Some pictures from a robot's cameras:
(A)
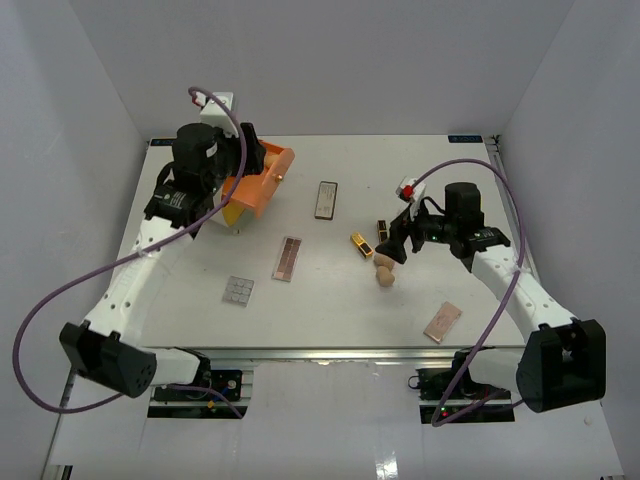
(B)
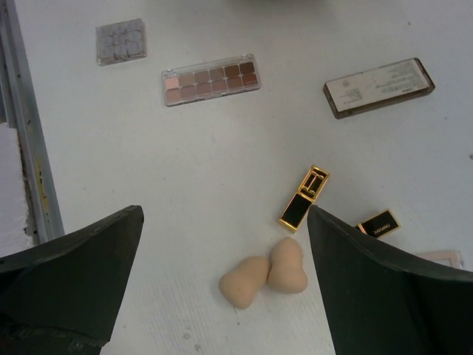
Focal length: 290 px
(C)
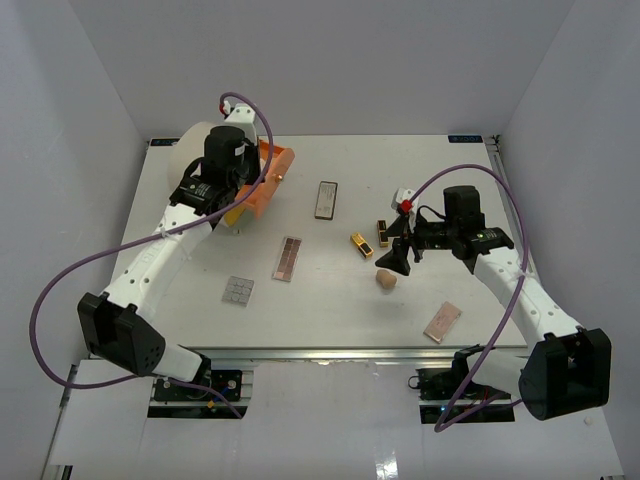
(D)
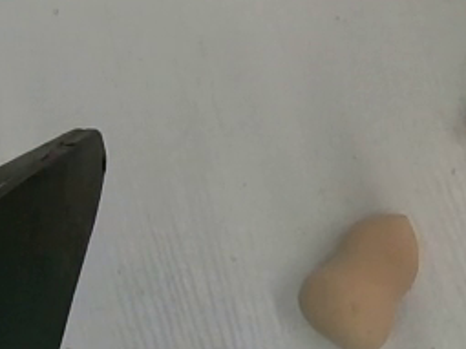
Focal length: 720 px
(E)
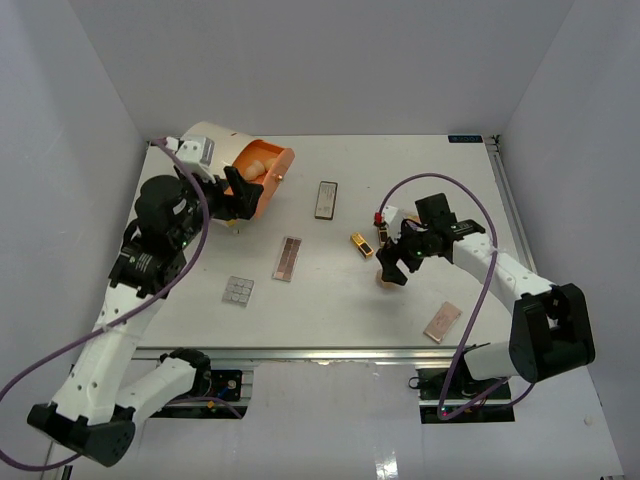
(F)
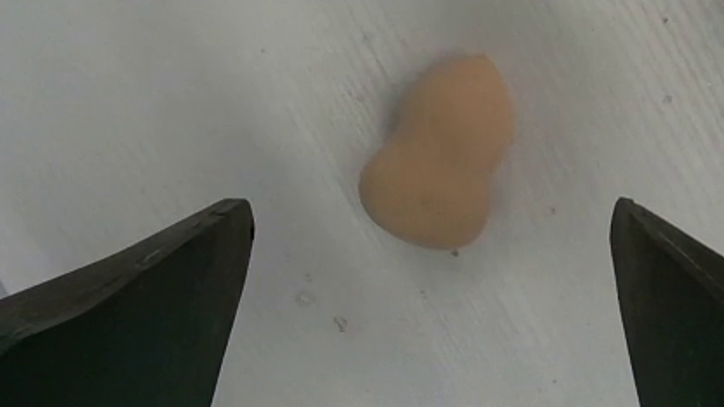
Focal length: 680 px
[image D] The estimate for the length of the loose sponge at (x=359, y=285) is 5 centimetres.
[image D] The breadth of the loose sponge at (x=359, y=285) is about 3 centimetres.
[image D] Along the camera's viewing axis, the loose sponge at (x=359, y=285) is 27 centimetres out.
